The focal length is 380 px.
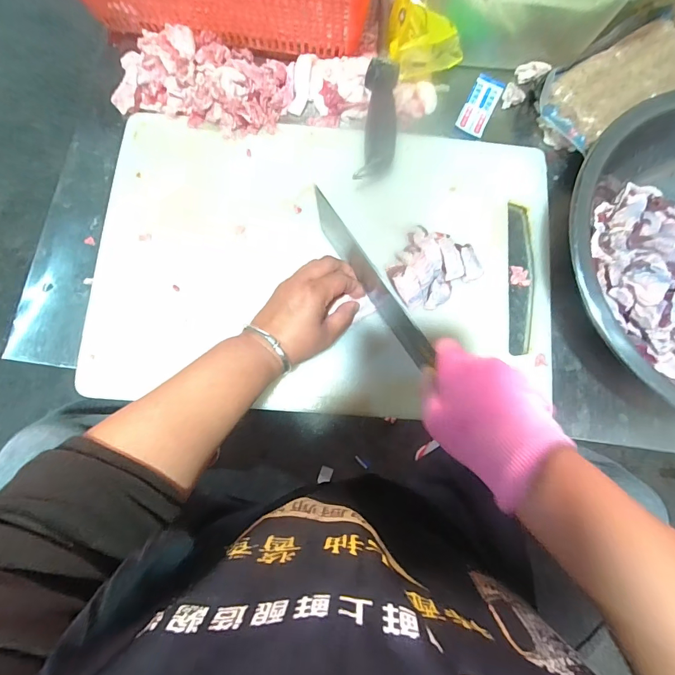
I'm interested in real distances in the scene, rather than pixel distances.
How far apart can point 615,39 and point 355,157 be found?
37.1 centimetres

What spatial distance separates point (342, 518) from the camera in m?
0.260

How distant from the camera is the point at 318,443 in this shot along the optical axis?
2.615 feet

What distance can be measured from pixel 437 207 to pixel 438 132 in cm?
9.7

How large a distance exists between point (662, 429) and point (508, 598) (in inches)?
12.21

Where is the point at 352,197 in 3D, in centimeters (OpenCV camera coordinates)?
(1.7, -15.3, 41.2)

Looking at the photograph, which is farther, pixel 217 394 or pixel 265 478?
pixel 265 478

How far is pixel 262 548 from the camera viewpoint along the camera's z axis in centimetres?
22.6

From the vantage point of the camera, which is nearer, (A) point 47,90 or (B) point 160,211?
(B) point 160,211

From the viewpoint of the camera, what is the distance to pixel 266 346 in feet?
1.043

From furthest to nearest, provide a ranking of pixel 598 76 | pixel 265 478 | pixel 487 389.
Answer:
1. pixel 265 478
2. pixel 598 76
3. pixel 487 389

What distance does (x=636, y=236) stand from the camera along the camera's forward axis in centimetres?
39.5

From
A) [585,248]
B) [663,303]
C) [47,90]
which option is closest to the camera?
[585,248]

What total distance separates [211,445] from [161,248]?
0.756 ft

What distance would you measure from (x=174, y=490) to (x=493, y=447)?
0.683 ft

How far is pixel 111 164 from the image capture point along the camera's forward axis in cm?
41.8

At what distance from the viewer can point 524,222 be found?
0.427m

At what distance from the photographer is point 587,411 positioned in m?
0.403

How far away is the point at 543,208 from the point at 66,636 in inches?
20.39

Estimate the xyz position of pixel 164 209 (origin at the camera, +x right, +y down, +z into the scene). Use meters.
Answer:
(-0.185, -0.136, 0.403)

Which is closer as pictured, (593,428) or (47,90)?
(593,428)

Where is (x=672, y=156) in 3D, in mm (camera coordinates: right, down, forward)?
(368, -199, 415)

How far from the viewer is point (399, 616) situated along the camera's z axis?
164 mm
